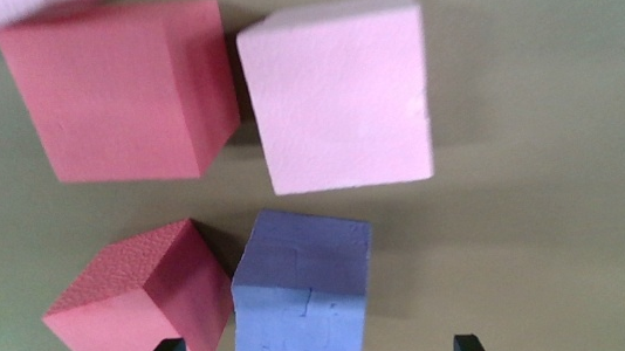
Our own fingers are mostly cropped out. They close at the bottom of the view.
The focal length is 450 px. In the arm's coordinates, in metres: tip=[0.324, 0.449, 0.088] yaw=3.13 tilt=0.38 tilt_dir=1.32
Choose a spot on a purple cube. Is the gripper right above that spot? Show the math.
Purple cube: pixel (300, 296)
Going straight down, the gripper lands at: (344, 208)
Offset right in the image ≈ -0.015 m
Offset up in the image ≈ -0.010 m
Image right, in the arm's axes = (cos(yaw), sin(yaw)) = (cos(3.13), sin(3.13)) = (-1.000, 0.012)
Image up, in the arm's axes = (-sin(yaw), cos(yaw)) = (-0.012, -1.000)
Move = offset right × image right + offset up × image up = -0.015 × (-1.000, 0.012) + (-0.010) × (-0.012, -1.000) = (0.015, 0.010) m
Target = tip + move = (0.324, 0.449) + (0.015, 0.010) = (0.339, 0.459) m
Distance to move = √(0.015² + 0.010²) = 0.018 m
Lined up (within 0.02 m)? 0.018 < 0.02, so yes
